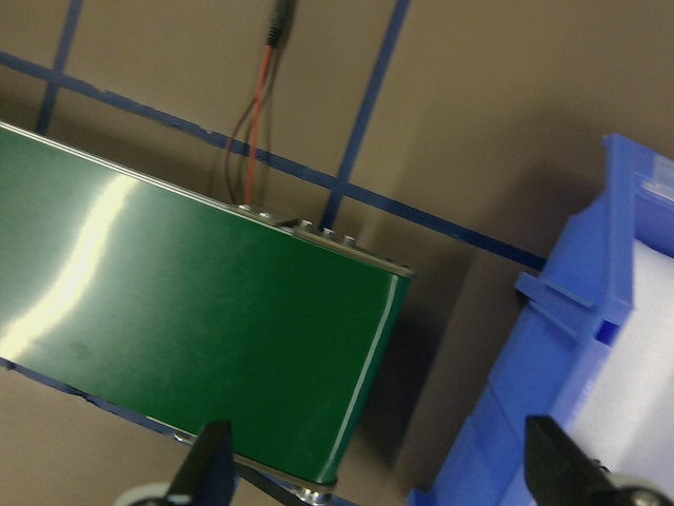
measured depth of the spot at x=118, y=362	13 inches.
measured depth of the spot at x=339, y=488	16 inches.
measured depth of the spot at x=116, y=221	12 inches.
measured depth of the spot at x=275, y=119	15 inches.
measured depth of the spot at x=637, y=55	13 inches.
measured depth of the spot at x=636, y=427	13 inches.
